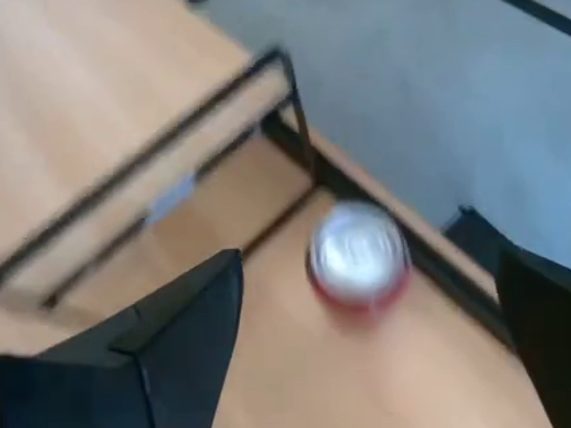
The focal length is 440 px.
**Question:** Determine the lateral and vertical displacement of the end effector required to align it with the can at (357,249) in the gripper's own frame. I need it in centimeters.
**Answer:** 0.7 to the right / 6.2 down

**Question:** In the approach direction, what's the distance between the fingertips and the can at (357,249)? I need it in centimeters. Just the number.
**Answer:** 13.6

